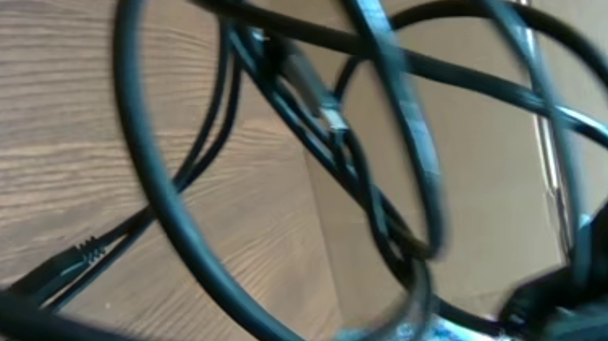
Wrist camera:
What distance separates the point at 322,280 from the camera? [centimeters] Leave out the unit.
99.3
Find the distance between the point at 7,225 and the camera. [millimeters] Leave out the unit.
377
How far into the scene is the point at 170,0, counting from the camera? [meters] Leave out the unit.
0.663
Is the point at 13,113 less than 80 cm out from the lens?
yes
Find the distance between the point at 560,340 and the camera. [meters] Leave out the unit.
0.144
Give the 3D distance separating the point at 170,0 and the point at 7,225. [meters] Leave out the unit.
0.382
